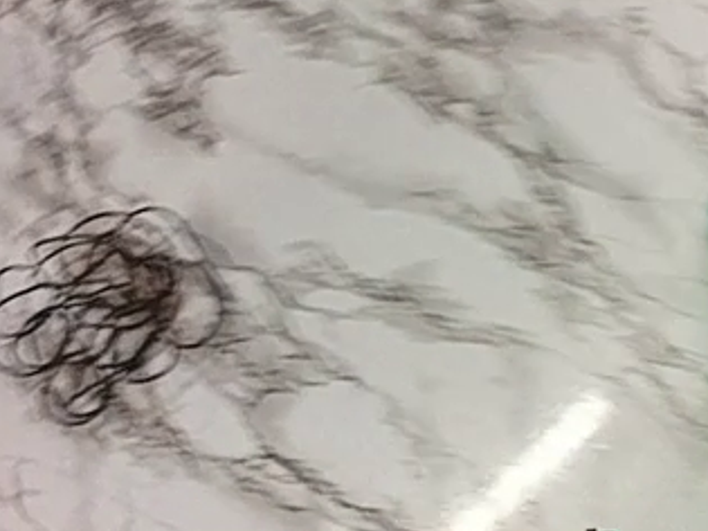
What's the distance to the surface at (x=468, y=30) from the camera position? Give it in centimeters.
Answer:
Estimated at 43.3 centimeters.
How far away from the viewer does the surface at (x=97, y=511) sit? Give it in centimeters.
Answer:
About 33.7 centimeters.
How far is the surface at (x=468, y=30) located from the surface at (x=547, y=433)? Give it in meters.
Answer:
I'd say 0.236 meters.
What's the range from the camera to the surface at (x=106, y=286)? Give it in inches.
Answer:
About 15.2 inches.
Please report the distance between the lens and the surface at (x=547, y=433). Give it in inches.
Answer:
Around 12.9 inches.
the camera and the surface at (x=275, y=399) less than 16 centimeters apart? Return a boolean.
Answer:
False
